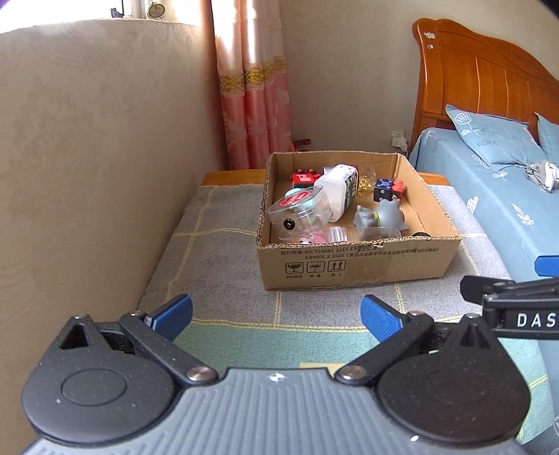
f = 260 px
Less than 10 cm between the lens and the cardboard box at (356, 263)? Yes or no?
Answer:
No.
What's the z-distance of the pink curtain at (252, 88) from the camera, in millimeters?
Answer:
616 mm.
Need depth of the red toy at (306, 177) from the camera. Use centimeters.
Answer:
44 cm.
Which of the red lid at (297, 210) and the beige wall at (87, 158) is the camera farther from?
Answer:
The red lid.
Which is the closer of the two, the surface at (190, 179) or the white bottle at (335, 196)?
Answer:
The white bottle at (335, 196).
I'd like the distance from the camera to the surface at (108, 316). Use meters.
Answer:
0.25 m.
